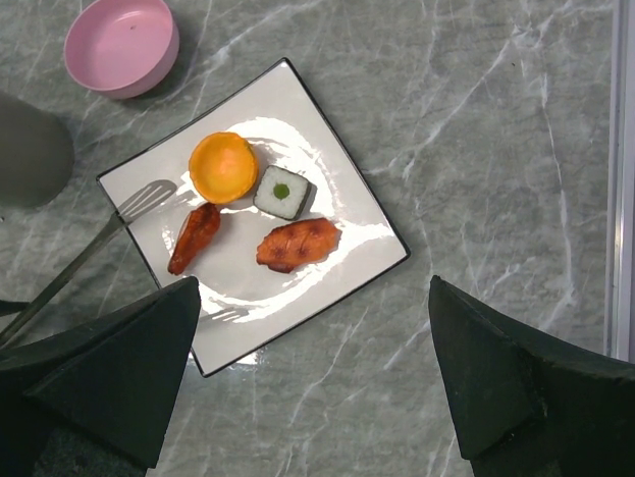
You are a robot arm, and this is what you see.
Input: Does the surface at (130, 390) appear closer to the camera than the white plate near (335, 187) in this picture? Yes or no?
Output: Yes.
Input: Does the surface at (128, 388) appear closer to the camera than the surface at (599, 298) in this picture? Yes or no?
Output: Yes.
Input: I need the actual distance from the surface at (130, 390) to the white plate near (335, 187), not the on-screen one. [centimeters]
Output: Approx. 28.5 cm.
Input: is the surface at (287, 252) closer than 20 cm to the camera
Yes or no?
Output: No.
